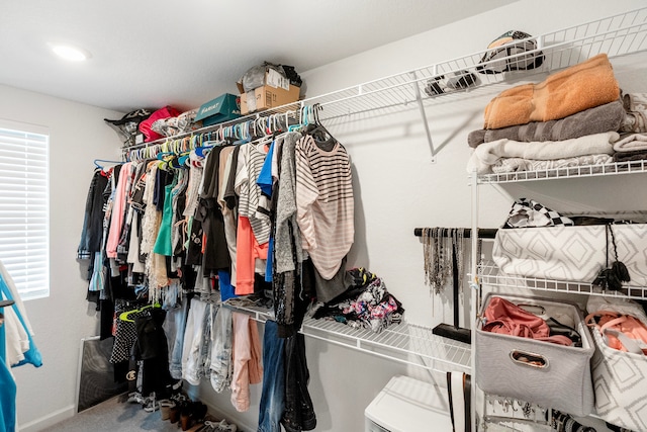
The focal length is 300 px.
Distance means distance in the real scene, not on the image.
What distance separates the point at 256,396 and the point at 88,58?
8.06ft

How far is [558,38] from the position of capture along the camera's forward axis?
1252 millimetres

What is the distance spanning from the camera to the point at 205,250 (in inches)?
61.9

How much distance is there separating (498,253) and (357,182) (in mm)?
878

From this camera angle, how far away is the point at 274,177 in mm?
1438

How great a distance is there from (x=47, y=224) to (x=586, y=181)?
11.4ft

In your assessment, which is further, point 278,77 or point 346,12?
point 278,77

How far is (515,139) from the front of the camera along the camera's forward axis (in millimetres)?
1043

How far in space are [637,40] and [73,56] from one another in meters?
2.71

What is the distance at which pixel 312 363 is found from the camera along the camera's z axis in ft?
6.17

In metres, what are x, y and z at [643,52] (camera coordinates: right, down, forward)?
(1.17, -0.60, 1.09)

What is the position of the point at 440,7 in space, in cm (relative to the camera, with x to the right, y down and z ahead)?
(53, -94, 135)

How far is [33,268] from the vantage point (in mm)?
2355

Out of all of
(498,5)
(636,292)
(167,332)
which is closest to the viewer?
(636,292)

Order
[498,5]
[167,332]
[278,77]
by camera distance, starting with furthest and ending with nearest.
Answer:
[167,332], [278,77], [498,5]

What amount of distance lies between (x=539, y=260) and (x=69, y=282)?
128 inches

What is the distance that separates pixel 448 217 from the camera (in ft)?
4.75

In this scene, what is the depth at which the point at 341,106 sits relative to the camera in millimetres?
1742

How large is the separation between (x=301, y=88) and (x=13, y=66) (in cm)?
183

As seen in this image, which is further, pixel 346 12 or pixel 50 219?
pixel 50 219

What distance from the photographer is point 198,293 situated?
221 cm

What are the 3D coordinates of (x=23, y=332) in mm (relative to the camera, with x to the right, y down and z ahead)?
(-1361, 528, 1355)

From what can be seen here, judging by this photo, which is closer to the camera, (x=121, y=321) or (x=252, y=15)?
(x=252, y=15)
